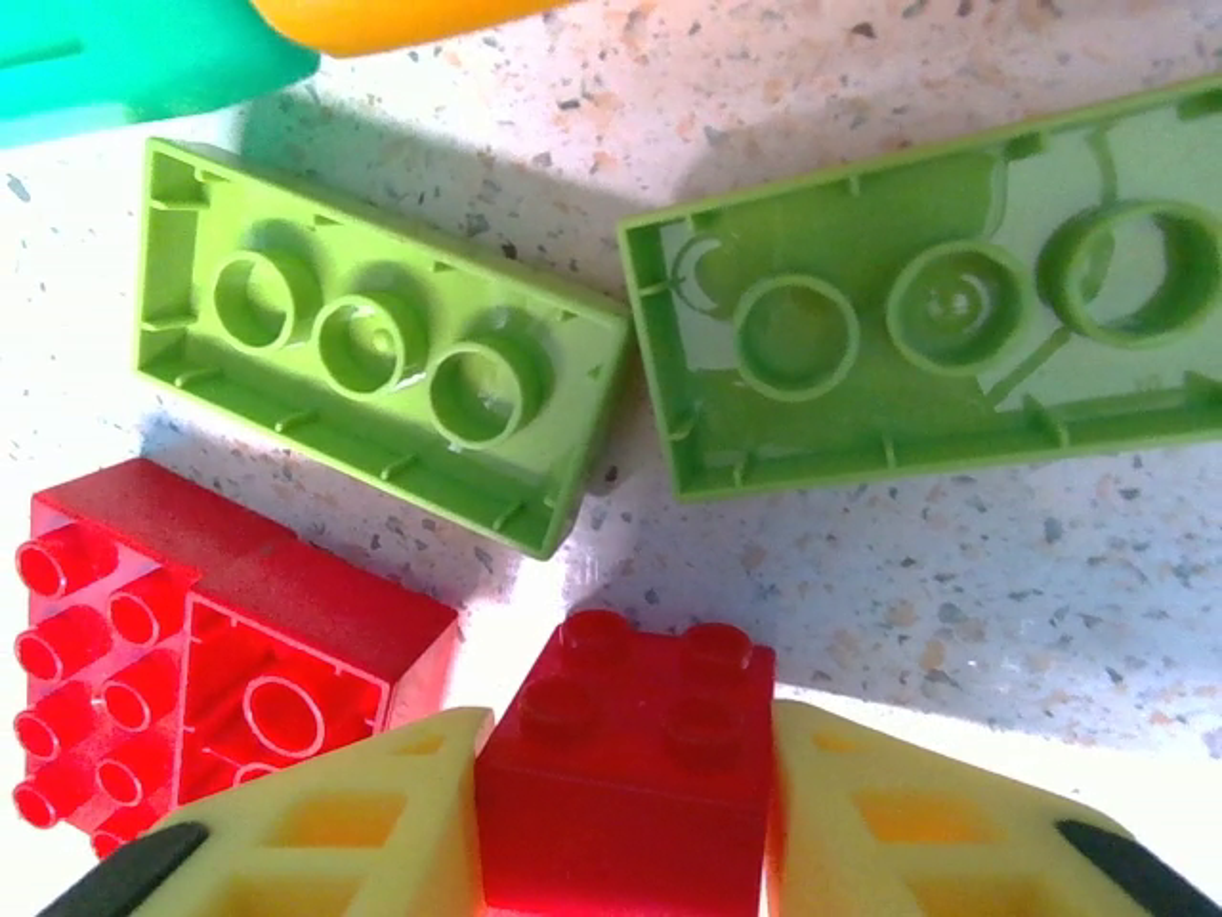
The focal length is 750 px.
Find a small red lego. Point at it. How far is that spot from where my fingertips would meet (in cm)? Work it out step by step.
Where the fingertips would meet: at (624, 743), depth ≈ 9.3 cm
Small red lego: at (631, 755), depth ≈ 7.9 cm
Forward = object depth − fingertip depth = 7.9 − 9.3 = -1.4 cm
Right of the fingertips ≈ 0.0 cm
Down from the fingertips ≈ -0.4 cm
Distance = √(forward² + right² + down²) = √((-1.4)² + 0.0² + (-0.4)²) = 1.5 cm
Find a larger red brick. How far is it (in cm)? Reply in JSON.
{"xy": [201, 631], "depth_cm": 10.1}
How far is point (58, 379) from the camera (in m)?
0.12
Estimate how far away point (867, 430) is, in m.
0.08
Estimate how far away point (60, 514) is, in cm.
10.6
